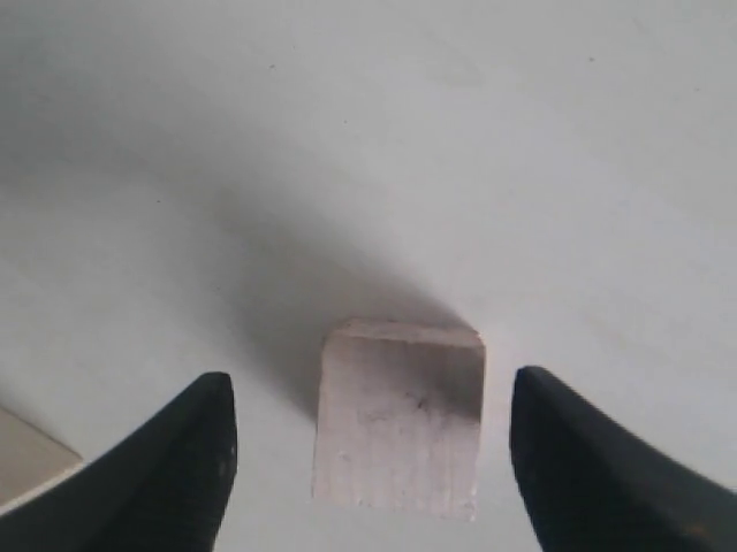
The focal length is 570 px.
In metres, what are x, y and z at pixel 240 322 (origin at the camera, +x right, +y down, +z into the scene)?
(-0.040, 0.022, 0.180)

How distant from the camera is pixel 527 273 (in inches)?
6.64

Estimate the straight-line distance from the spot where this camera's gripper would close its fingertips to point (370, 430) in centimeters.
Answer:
1.7

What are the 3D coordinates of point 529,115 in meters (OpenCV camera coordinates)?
(0.048, -0.042, 0.170)

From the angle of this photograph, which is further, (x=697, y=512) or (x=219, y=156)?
(x=219, y=156)

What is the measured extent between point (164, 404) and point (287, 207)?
0.244 feet

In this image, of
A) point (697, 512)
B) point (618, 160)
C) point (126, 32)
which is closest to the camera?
point (697, 512)

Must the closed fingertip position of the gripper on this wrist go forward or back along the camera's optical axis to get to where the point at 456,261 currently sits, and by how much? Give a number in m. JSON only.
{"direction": "forward", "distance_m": 0.052}

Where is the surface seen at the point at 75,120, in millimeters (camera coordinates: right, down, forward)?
(-97, -45, 191)

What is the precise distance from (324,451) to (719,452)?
0.111 meters

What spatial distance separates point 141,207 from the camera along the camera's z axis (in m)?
0.186

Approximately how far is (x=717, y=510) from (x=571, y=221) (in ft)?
0.358

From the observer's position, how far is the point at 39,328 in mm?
190

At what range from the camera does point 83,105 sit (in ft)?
0.625

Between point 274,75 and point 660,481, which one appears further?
point 274,75

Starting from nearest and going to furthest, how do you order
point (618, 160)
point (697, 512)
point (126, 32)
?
point (697, 512) < point (618, 160) < point (126, 32)

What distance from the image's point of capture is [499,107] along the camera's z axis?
0.172 metres

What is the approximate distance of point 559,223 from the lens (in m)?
0.168

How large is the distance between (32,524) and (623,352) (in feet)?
0.489

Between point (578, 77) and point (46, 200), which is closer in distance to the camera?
point (578, 77)

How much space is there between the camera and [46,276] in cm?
19.0

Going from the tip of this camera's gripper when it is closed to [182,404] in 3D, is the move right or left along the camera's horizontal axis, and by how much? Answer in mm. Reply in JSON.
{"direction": "left", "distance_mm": 34}

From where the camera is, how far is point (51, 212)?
0.626 feet

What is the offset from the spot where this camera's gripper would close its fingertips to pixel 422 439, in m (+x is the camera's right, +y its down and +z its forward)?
(0.011, 0.010, 0.013)

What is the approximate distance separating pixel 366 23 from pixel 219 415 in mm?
128

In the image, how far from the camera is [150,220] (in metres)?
0.186

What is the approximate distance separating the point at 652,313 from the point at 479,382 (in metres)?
0.065
